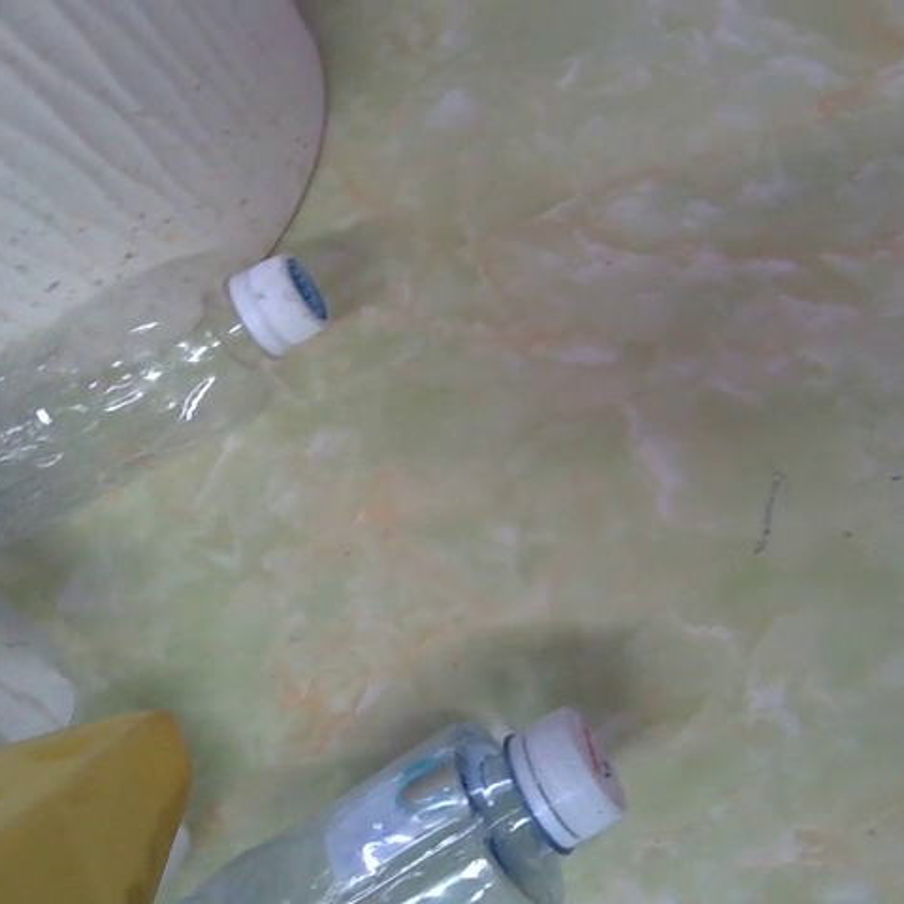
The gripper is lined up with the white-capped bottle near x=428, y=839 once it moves 0.03 m left and 0.09 m down.
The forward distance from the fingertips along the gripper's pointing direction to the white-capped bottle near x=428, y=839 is 0.05 m.
